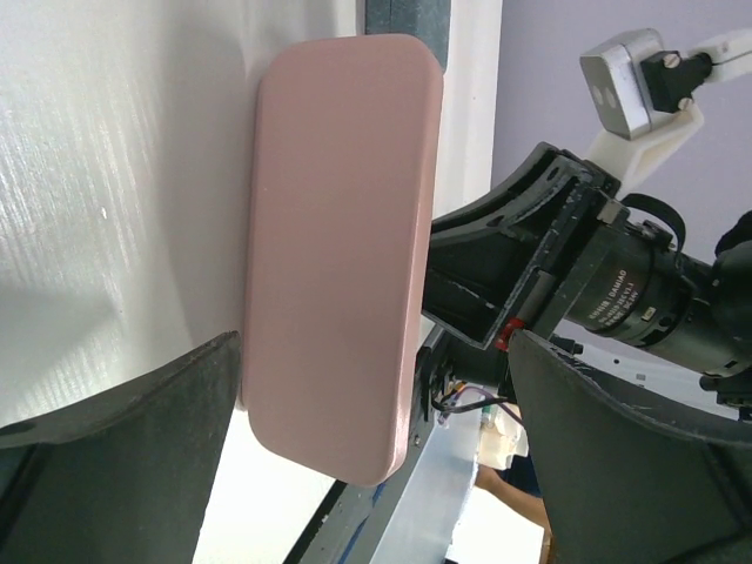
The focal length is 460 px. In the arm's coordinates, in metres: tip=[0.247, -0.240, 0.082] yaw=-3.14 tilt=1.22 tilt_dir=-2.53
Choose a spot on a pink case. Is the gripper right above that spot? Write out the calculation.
Pink case: pixel (348, 112)
Going straight down, the gripper lands at: (195, 303)
Gap right in the image ≈ 0.031 m
Gap up in the image ≈ 0.070 m
Image right, in the arm's axes = (cos(yaw), sin(yaw)) = (cos(-3.14), sin(-3.14)) = (-1.000, -0.002)
Image up, in the arm's axes = (-sin(yaw), cos(yaw)) = (0.002, -1.000)
Move = gap right * image right + gap up * image up = 0.031 * (-1.000, -0.002) + 0.070 * (0.002, -1.000) = (-0.031, -0.070) m
Goal = tip + move = (0.247, -0.240) + (-0.031, -0.070) = (0.216, -0.310) m
Length of the move = sqrt((-0.031)^2 + (-0.070)^2) = 0.077 m
Lined up (within 0.02 m)? 0.077 >= 0.02, so no
